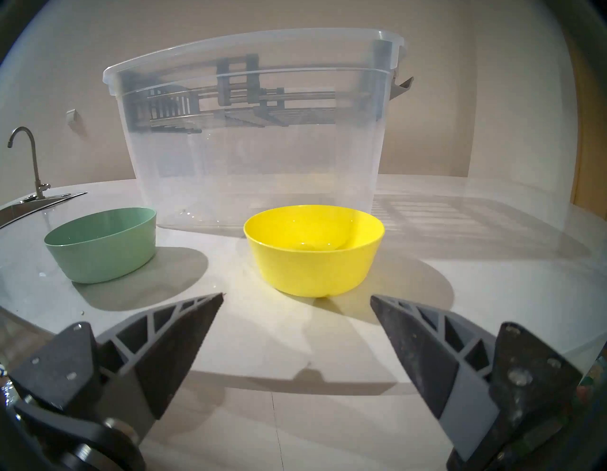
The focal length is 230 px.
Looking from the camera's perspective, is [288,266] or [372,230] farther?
[372,230]

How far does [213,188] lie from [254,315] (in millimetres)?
207

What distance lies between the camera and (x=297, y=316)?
0.159m

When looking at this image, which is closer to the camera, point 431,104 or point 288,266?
point 288,266

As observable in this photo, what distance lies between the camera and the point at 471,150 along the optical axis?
3.592 feet

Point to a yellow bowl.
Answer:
(313, 250)

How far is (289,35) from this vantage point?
0.212 meters

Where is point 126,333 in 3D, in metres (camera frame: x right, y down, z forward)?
(-0.055, 0.032, 0.064)

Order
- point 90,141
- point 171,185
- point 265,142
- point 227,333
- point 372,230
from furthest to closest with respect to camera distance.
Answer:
point 90,141
point 171,185
point 265,142
point 372,230
point 227,333

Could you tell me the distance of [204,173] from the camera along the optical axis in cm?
29.9

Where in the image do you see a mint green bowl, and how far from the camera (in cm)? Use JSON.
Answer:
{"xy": [102, 245], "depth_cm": 17.5}

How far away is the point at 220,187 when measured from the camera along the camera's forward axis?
0.999 feet

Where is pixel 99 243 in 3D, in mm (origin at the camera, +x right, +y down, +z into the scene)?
(-169, 10, 173)

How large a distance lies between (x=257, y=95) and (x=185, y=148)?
116 mm

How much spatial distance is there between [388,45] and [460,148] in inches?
46.40

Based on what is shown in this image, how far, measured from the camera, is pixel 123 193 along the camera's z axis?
626 millimetres

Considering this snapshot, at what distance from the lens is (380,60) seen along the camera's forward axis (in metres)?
0.227

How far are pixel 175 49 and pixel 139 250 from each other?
0.745 ft

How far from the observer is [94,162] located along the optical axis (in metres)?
1.161
